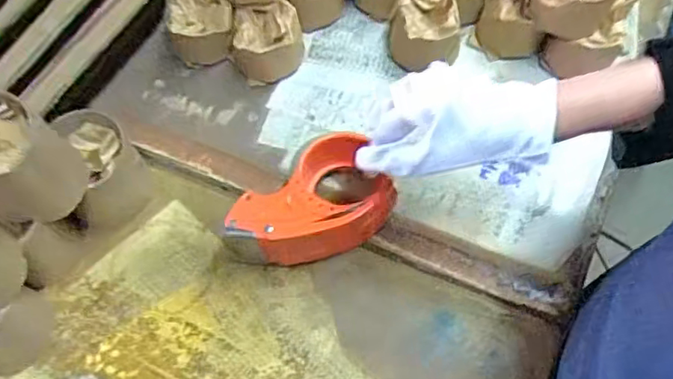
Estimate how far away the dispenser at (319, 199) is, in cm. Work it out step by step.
Opposite edges: (228, 245), (366, 139)
Physical size ≈ 15.9 cm
Apparent size = √((366 − 228)² + (245 − 139)²) = 174 px
Focal length ≈ 560 px
Distance = focal length × physical size / apparent size = 560 × 15.9 / 174 = 51.2 cm
